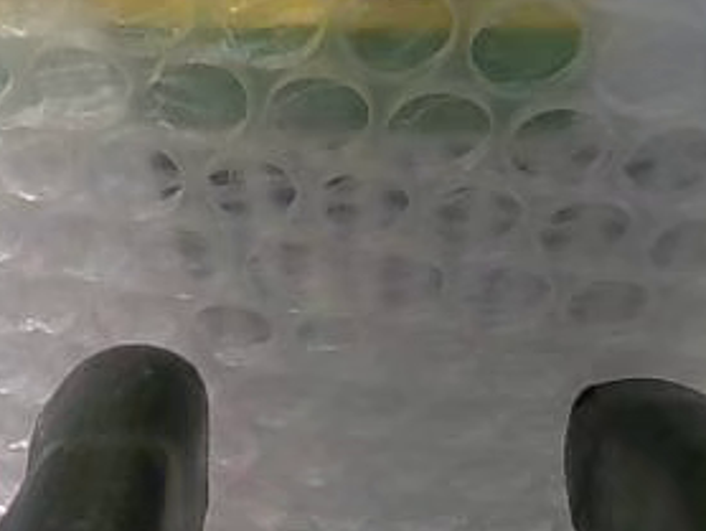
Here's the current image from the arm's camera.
Along the viewing direction, how far away is the bubble wrap at x=239, y=87 (inches)?
3.9 inches.
i need the depth for the spot at pixel x=79, y=166
(in inches)
4.1 inches.
What's the distance to the spot at pixel x=206, y=448 from the camera position (inches)?
3.8 inches.
